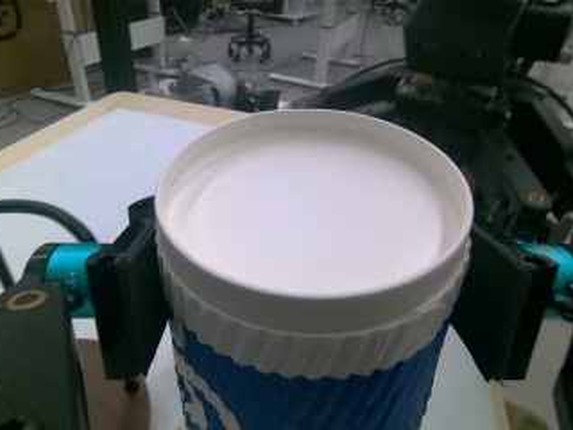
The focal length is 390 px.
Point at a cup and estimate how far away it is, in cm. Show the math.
Position in the image: (316, 203)
Endpoints: (162, 269), (464, 269)
Apparent size = 464 − 162 = 302 px
Actual size ≈ 5.6 cm
Distance from the camera = focal length × actual size / apparent size = 390 × 5.6 / 302 = 7.2 cm
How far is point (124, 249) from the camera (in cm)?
7.7
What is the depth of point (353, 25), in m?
2.888
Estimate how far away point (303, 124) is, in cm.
9.9
